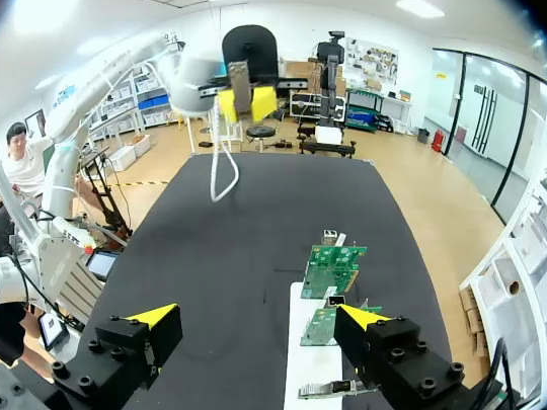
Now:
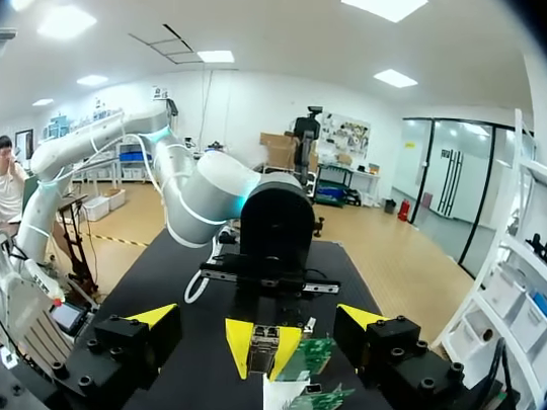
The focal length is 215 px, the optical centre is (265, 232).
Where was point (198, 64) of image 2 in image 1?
[203, 4]
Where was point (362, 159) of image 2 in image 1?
[392, 85]
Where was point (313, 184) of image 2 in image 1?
[343, 109]
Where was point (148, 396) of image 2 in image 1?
hidden
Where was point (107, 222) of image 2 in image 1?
[135, 168]
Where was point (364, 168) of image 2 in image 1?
[394, 95]
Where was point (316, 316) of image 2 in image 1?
[346, 232]
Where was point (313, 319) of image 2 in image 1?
[343, 235]
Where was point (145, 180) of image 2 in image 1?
[169, 122]
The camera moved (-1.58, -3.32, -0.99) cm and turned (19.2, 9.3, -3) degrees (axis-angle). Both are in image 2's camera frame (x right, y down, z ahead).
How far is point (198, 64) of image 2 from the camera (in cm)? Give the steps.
In image 1: (203, 4)
Lens distortion: too large to triangulate
Depth by eye ≈ 302.4 cm
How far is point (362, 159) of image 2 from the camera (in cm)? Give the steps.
In image 1: (392, 85)
Lens distortion: too large to triangulate
Depth by eye ≈ 418.0 cm
